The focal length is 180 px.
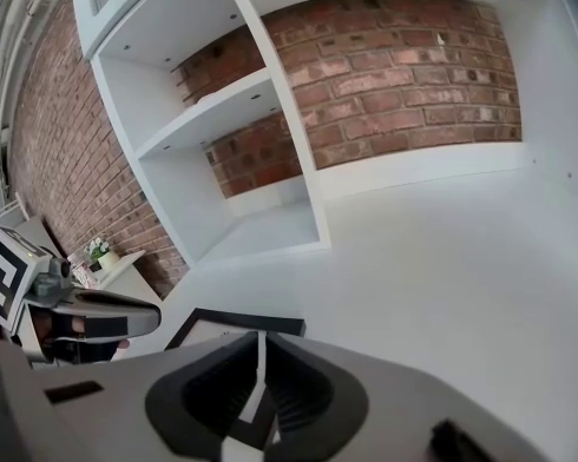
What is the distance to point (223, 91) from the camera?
0.611 feet

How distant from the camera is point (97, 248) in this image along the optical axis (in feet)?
2.06

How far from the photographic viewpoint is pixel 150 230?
702mm

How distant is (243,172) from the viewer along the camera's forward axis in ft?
1.81

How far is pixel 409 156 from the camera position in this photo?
1.306ft

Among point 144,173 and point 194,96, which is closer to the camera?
point 144,173

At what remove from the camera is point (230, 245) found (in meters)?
0.36

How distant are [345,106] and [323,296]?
0.49 meters

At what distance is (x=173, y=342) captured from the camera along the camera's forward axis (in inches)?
6.34

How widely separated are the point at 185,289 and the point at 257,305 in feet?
0.54

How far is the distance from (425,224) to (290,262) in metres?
0.23

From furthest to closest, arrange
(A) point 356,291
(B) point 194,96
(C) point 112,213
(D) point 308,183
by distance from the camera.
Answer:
(C) point 112,213 > (B) point 194,96 > (D) point 308,183 > (A) point 356,291

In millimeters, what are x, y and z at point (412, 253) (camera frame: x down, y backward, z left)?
(27, -213, -162)

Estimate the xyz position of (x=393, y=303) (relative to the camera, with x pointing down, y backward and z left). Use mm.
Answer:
(71, -162, -107)

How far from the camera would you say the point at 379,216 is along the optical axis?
0.32 meters

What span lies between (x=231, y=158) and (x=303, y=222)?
34.8 centimetres

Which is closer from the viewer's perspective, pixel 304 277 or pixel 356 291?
pixel 356 291

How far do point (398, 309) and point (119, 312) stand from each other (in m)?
0.26

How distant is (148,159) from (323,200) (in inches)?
16.25

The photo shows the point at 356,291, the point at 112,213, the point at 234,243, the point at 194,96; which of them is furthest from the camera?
the point at 112,213

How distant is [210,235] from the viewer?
404 millimetres

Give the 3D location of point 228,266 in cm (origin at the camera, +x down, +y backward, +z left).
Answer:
(6.6, -30.8, 11.1)

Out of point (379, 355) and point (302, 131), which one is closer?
point (379, 355)
